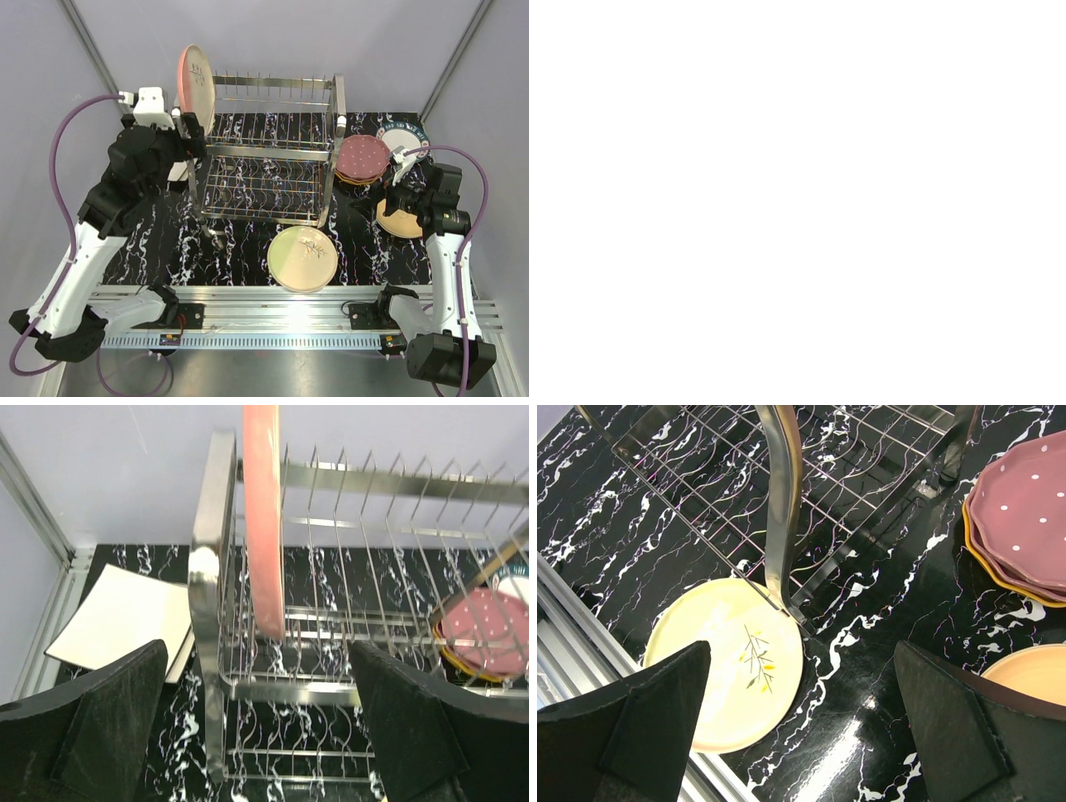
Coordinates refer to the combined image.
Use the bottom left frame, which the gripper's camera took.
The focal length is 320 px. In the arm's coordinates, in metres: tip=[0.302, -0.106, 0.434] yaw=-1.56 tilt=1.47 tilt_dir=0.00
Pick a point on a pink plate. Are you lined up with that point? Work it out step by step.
Pink plate: at (263, 512)
Where the gripper would land, going straight down: (252, 698)
Gap right in the picture: about -0.004 m
Gap up in the picture: about 0.045 m
Picture right, in the arm's axes = (cos(yaw), sin(yaw)) = (cos(-1.56), sin(-1.56)) = (0.011, -1.000)
Picture up, in the arm's axes = (-sin(yaw), cos(yaw)) = (1.000, 0.011)
Move = gap right * picture right + gap up * picture up = -0.004 * (0.011, -1.000) + 0.045 * (1.000, 0.011) = (0.045, 0.004) m
Goal = tip + move = (0.302, -0.106) + (0.045, 0.004) = (0.347, -0.102) m
Length of the move = sqrt(0.045^2 + 0.004^2) = 0.045 m
Lined up (within 0.02 m)? 0.045 >= 0.02, so no
